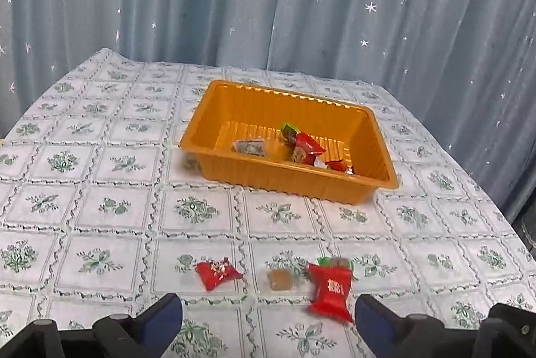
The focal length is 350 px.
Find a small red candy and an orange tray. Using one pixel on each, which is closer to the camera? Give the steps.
Small red candy: at (214, 272), depth ≈ 33.0 cm
Orange tray: at (232, 111), depth ≈ 56.0 cm
Comparison: 33.0 < 56.0
Closer to the camera: small red candy
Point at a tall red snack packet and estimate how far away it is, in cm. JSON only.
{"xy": [331, 280], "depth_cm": 32.8}
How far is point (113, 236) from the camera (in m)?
0.357
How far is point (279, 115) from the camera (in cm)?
56.3
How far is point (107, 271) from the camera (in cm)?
32.1
